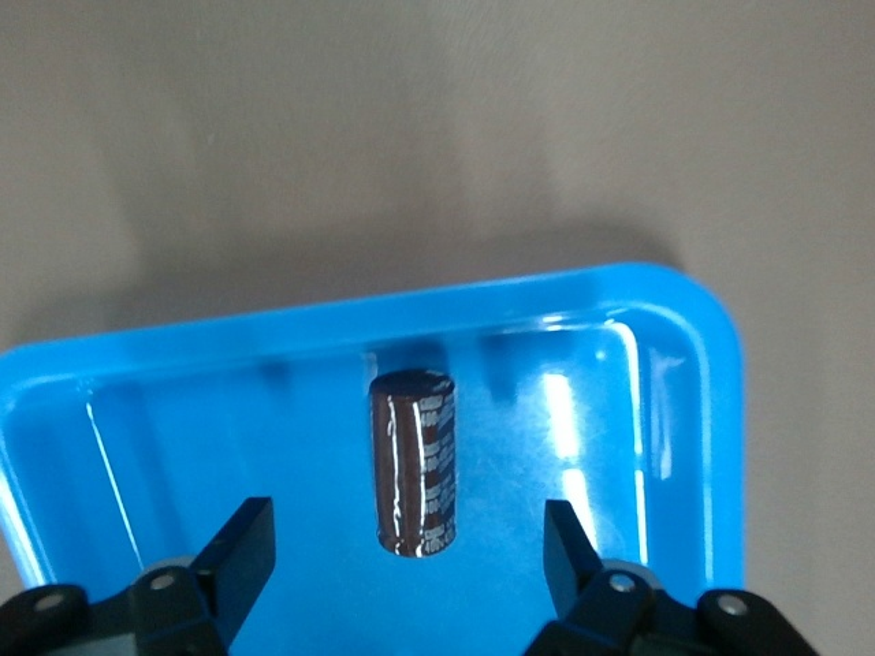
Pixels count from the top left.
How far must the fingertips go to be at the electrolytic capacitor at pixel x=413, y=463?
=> 0.023 meters.
